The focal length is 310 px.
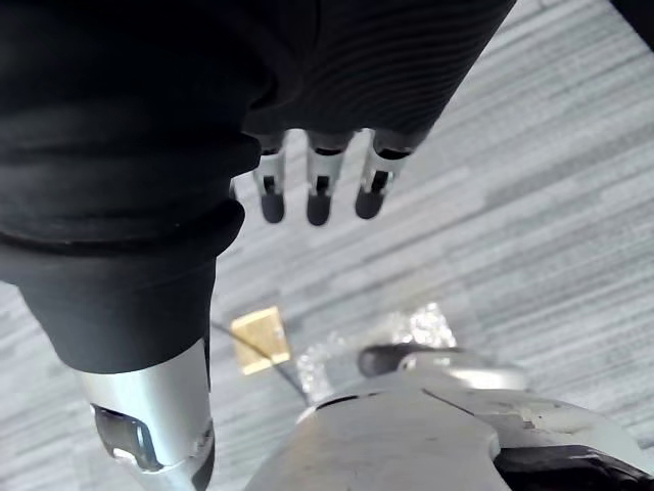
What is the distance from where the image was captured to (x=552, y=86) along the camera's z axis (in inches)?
23.78

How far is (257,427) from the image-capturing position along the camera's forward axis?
64.3 centimetres

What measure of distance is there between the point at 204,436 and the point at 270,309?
538 mm

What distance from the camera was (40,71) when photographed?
0.03 metres

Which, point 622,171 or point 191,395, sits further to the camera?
point 622,171

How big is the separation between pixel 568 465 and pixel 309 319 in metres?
0.54

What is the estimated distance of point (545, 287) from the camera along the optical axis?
56.3 centimetres

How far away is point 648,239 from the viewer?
53.4 centimetres

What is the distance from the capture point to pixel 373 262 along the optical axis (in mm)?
624

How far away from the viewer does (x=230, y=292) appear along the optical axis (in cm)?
68.1

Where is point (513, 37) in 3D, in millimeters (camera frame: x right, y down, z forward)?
(403, -454, 628)

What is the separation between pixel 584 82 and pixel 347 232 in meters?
0.55

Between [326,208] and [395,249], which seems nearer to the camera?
[326,208]

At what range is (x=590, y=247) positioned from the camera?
1.823ft

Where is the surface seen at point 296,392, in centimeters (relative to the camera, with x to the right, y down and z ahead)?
(-4.3, 27.5, 63.0)

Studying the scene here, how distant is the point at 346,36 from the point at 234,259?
2.164 feet

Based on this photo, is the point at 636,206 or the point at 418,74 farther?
the point at 636,206
